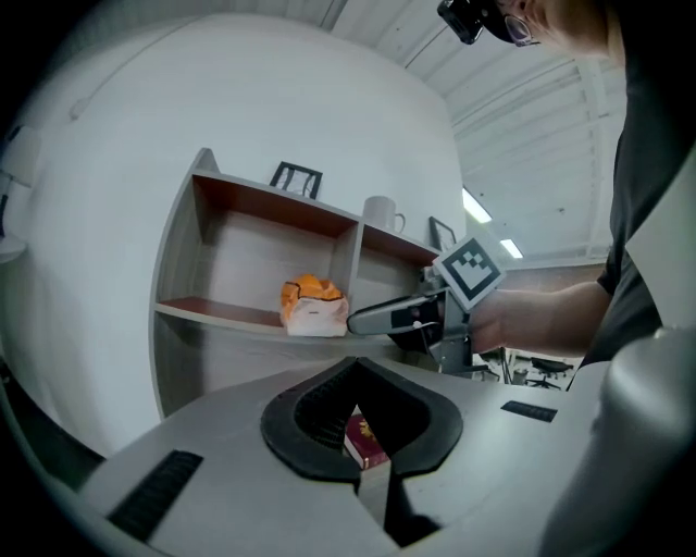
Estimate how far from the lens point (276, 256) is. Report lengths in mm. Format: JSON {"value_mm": 348}
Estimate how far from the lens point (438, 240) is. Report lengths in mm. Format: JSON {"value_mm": 547}
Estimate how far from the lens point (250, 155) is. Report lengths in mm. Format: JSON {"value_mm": 318}
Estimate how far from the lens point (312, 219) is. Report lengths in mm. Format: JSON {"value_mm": 311}
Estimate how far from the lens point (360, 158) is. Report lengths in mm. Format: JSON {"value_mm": 457}
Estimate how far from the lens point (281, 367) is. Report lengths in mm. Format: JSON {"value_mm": 342}
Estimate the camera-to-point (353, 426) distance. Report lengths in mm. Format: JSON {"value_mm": 359}
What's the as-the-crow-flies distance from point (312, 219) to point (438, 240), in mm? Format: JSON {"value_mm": 457}
